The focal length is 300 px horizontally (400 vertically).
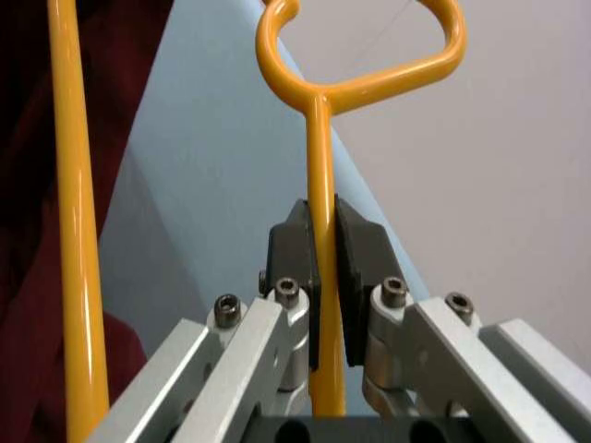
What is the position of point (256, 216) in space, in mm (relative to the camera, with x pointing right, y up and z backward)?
(-71, 11, -593)

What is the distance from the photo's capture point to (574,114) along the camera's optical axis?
59.3 centimetres

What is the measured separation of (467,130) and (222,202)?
0.535 meters

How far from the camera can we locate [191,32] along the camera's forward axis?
0.645 m

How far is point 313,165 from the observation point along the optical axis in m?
0.127

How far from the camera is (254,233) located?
59.1cm

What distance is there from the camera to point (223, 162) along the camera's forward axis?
0.612 meters

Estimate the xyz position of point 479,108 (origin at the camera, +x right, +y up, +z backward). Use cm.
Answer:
(40.2, 18.5, -63.6)

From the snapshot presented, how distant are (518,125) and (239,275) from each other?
24.40 inches

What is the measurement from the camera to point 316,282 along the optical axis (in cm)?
8.7

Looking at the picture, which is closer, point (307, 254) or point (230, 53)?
point (307, 254)

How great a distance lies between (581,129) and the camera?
0.590m

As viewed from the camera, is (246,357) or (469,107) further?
(469,107)

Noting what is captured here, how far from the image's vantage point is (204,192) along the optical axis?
0.616m

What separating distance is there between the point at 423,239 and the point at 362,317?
631mm

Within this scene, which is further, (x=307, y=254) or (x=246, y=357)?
(x=307, y=254)

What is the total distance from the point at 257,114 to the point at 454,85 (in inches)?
17.00

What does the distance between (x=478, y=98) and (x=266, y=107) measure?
454 millimetres

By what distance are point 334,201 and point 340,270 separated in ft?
0.084

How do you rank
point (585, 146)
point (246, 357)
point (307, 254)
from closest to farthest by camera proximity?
point (246, 357)
point (307, 254)
point (585, 146)

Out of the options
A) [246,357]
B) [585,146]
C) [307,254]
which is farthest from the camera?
[585,146]

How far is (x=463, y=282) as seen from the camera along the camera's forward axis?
2.095ft

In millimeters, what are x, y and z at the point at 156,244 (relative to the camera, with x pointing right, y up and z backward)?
(-254, -28, -561)
